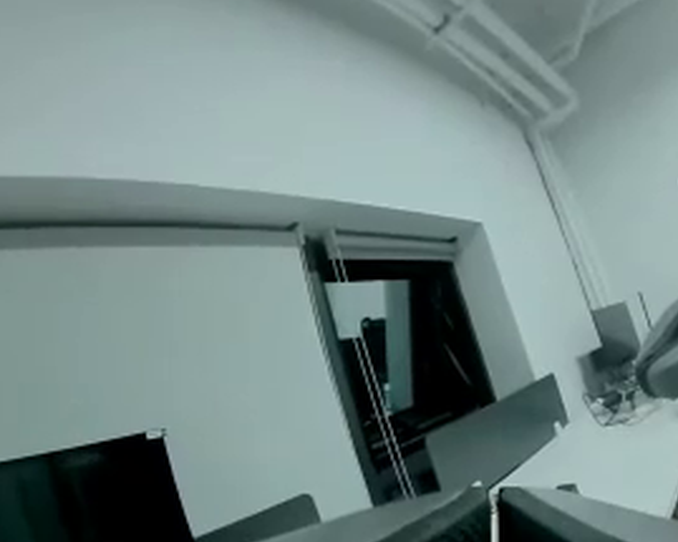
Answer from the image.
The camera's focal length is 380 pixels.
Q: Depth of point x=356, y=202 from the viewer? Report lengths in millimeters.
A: It's about 1253 millimeters away.
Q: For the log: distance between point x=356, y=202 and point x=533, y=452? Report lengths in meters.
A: About 1.048 meters.
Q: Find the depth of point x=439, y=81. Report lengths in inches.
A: Depth: 76.6 inches.
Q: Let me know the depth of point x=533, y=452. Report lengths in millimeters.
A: Close to 1109 millimeters.
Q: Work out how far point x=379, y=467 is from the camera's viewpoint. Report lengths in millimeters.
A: Roughly 1209 millimeters from the viewpoint.
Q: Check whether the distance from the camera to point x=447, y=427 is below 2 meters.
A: yes
